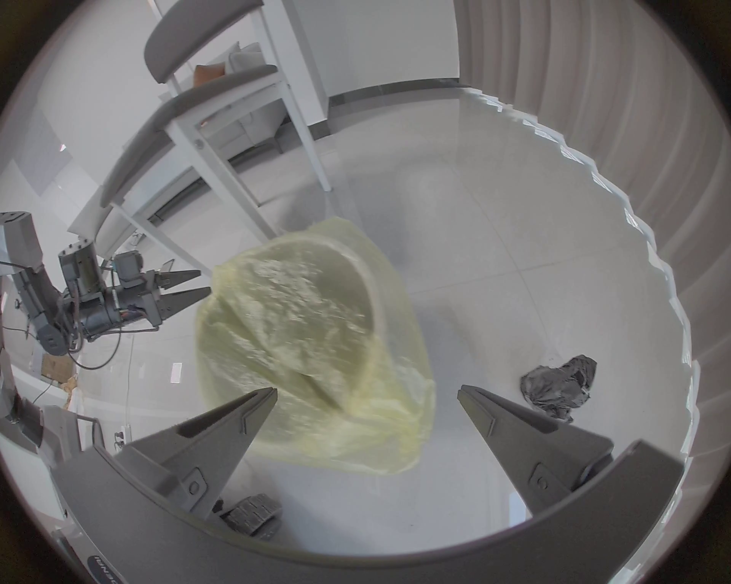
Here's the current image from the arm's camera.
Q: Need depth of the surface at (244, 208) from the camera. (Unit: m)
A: Depth: 0.284 meters.
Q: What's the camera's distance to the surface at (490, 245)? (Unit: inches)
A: 16.8 inches from the camera.
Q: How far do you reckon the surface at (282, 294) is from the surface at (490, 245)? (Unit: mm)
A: Close to 470 millimeters.
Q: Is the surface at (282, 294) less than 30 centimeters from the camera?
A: yes
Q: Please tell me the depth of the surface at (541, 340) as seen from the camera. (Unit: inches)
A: Its depth is about 12.2 inches.
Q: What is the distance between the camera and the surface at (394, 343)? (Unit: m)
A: About 0.153 meters from the camera.
